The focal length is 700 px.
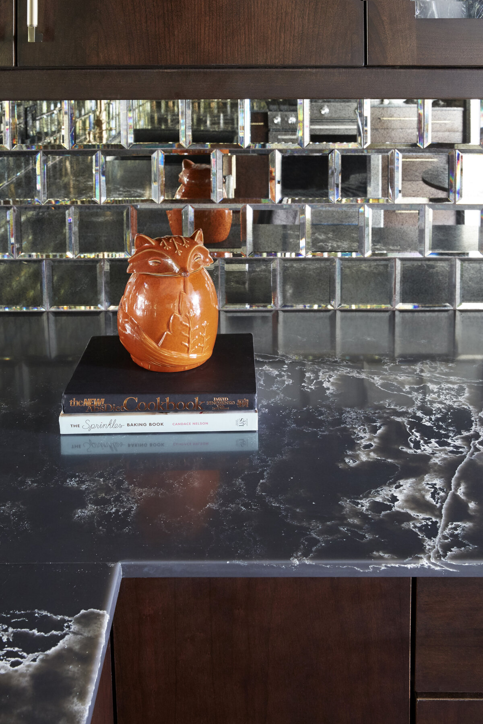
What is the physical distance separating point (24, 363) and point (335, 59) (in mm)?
841

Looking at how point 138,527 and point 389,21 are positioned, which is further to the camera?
point 389,21

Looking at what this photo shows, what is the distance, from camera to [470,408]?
1.16 meters

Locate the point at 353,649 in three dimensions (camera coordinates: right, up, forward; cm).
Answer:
(13, -33, 80)

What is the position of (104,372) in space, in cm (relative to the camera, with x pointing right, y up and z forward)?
(-22, -2, 114)

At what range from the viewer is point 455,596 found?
0.77m

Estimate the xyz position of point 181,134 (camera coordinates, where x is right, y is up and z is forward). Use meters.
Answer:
(-0.14, 0.55, 1.69)

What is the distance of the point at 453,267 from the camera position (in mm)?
1791

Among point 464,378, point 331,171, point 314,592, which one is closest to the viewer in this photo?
point 314,592

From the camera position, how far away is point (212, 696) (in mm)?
811

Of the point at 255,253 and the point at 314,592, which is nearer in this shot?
the point at 314,592

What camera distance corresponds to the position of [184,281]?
3.59 feet

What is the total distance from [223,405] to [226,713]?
42 cm

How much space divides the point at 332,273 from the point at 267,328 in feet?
0.83

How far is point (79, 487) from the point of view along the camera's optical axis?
90cm

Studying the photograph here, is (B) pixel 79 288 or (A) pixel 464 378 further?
(B) pixel 79 288

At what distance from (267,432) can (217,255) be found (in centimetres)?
81

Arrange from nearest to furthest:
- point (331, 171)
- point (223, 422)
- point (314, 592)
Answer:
point (314, 592) < point (223, 422) < point (331, 171)

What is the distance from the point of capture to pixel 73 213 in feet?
5.79

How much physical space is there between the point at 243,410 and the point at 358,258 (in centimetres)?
86

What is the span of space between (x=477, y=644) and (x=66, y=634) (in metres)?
0.46

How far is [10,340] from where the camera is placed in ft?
5.25

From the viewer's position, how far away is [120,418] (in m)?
1.05
